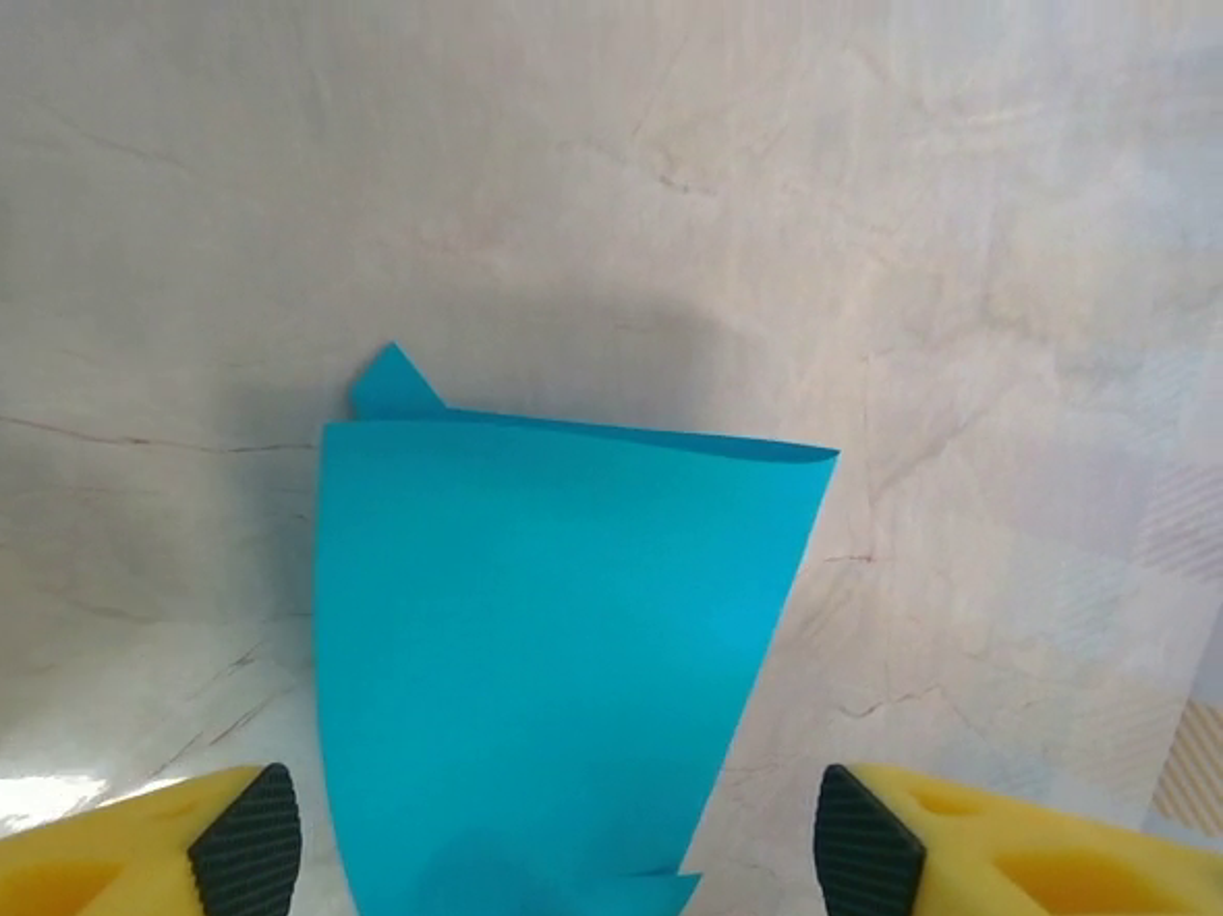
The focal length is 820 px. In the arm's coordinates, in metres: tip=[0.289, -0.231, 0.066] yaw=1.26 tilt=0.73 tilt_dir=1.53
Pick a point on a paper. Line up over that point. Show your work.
Paper: at (539, 666)
Spot straight below the gripper: (352, 662)
Gap right in the picture ≈ 0.034 m
Gap up in the picture ≈ -0.010 m
Picture right, in the arm's axes = (cos(yaw), sin(yaw)) = (cos(1.26), sin(1.26)) = (0.306, 0.952)
Picture up, in the arm's axes = (-sin(yaw), cos(yaw)) = (-0.952, 0.306)
Move = gap right * picture right + gap up * picture up = 0.034 * (0.306, 0.952) + (-0.010) * (-0.952, 0.306) = (0.020, 0.029) m
Goal = tip + move = (0.289, -0.231) + (0.020, 0.029) = (0.309, -0.202) m
Distance to move = sqrt(0.020^2 + 0.029^2) = 0.035 m
Lined up to begin with (within 0.02 m)? 0.035 >= 0.02, so no
